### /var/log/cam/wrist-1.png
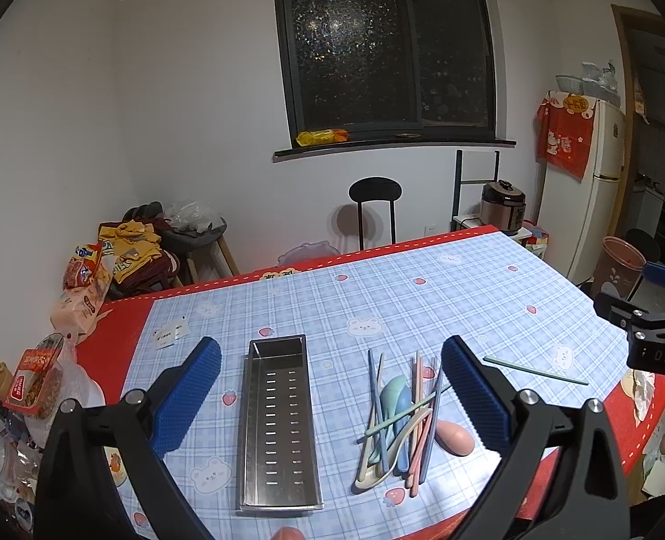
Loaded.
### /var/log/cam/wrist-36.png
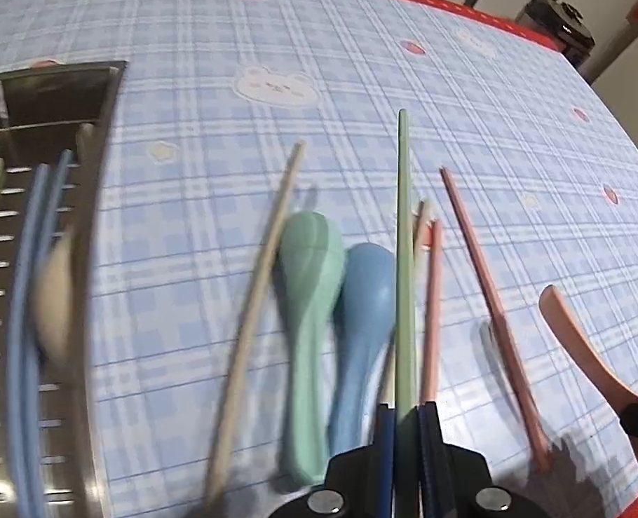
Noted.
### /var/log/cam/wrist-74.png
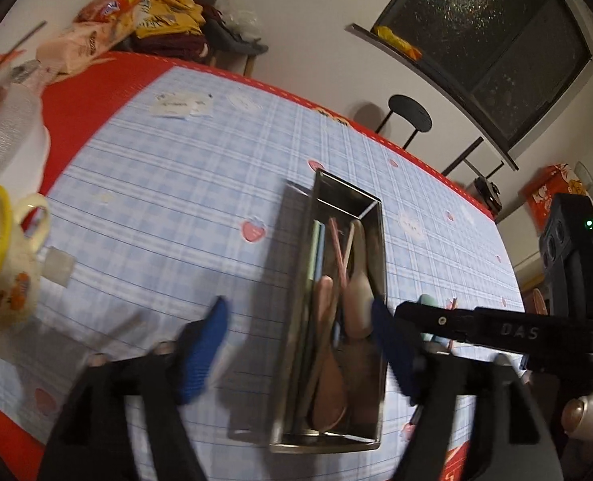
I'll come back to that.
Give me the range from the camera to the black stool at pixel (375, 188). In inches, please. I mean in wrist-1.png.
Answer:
48.8
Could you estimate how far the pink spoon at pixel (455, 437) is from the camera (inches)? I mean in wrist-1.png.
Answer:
11.4
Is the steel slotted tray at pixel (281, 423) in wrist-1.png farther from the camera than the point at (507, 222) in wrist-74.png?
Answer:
no
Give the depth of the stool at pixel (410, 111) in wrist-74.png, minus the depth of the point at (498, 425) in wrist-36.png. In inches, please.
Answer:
29.3
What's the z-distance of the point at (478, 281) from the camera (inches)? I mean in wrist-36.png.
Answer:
10.5
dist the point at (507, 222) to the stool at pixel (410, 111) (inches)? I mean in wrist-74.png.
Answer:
56.0
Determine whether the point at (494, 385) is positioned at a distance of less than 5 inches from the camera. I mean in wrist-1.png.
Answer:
yes
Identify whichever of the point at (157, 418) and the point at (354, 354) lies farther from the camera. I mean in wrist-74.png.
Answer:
point at (354, 354)
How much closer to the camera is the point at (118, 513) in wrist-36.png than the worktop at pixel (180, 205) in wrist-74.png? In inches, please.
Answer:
3.4
